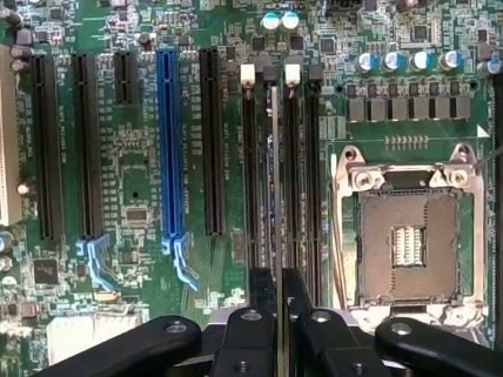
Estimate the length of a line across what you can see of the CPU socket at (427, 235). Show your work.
True size ≈ 7.7 cm
Endpoints: (332, 238), (485, 234)
Size in pixels = √((485 - 332)² + (238 - 234)²) = 153 px
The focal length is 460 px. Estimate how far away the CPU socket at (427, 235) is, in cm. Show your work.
Distance = focal length · true size / size in pixels = 460 · 7.7 / 153 = 23.2 cm
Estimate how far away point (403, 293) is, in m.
0.230
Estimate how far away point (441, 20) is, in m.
0.226
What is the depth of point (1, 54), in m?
0.214
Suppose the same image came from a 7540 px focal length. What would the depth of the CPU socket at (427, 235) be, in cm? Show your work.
Distance = focal length · true size / size in pixels = 7540 · 7.7 / 153 = 379.5 cm
